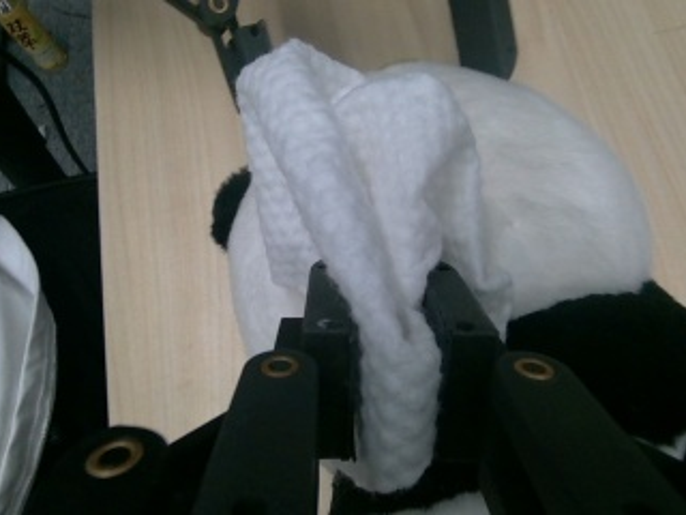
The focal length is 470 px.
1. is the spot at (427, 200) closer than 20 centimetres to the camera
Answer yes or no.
yes
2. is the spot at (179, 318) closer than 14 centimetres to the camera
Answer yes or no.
no
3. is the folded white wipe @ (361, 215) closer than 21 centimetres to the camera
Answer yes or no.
yes
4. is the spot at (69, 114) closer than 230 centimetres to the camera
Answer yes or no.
yes
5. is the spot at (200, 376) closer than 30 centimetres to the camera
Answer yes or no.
yes
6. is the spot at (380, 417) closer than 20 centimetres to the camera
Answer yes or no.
yes
